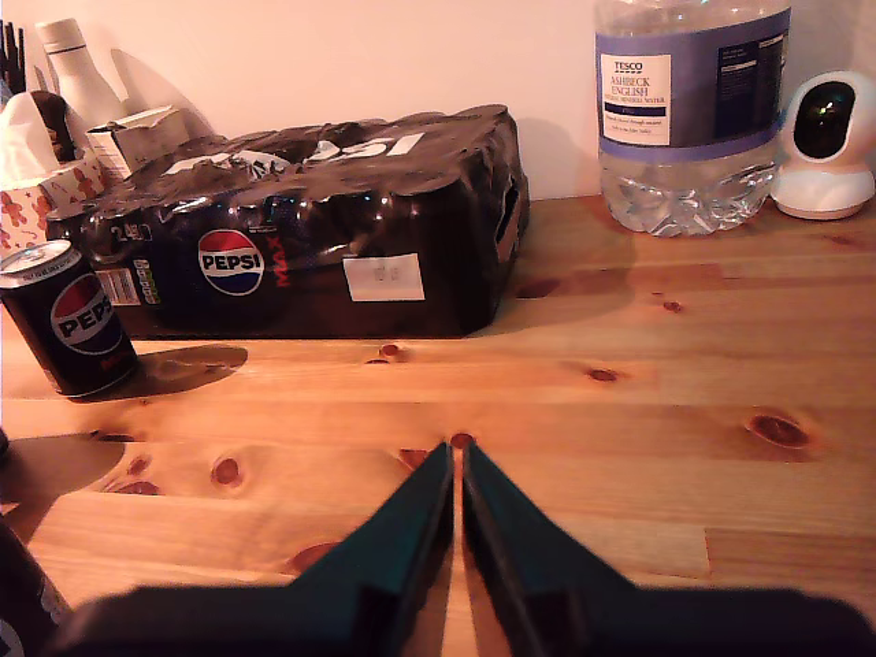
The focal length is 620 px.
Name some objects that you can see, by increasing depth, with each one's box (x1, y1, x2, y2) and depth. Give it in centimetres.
black Pepsi can: [0, 519, 70, 657]; 24.5 cm
black Pepsi multipack: [48, 105, 528, 338]; 44.0 cm
black Pepsi can: [0, 240, 137, 397]; 45.1 cm
white bottle: [595, 0, 790, 237]; 48.5 cm
white security camera: [771, 71, 876, 219]; 51.1 cm
patterned tissue box: [0, 151, 105, 257]; 65.1 cm
small white box: [88, 105, 190, 182]; 68.6 cm
white bottle: [36, 19, 126, 148]; 70.7 cm

